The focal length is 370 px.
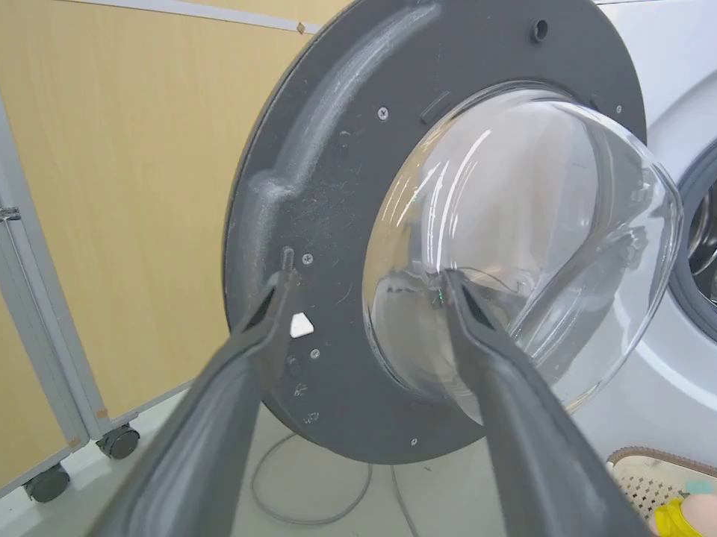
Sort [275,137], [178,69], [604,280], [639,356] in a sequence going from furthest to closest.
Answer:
[178,69] > [639,356] > [604,280] > [275,137]

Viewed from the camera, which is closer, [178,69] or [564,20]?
[564,20]

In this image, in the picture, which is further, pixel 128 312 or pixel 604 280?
pixel 128 312

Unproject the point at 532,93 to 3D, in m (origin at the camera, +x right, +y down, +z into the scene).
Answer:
(0.134, -0.136, 0.272)

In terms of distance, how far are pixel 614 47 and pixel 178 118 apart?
2.092 feet

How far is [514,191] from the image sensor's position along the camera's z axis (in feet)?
0.86

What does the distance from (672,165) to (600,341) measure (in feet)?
0.94

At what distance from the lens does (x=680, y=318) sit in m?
0.46

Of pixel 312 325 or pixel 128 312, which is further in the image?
pixel 128 312

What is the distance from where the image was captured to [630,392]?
0.52 m

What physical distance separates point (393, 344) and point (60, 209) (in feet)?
1.87

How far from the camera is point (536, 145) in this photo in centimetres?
26.2

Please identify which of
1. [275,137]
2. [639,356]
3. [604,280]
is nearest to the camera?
[275,137]

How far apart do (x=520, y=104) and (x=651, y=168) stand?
116mm

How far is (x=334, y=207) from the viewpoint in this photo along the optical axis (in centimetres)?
24.5

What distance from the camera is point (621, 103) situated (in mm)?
327

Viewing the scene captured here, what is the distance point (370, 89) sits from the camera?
8.99 inches

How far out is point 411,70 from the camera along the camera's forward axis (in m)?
0.23

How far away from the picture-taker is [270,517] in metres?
0.60

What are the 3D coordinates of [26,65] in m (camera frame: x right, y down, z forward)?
(-0.446, -0.273, 0.480)

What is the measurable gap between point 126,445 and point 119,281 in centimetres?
32.9

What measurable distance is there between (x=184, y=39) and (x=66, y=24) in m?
0.16

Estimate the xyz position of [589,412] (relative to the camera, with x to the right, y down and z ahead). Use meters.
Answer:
(0.372, 0.234, 0.571)
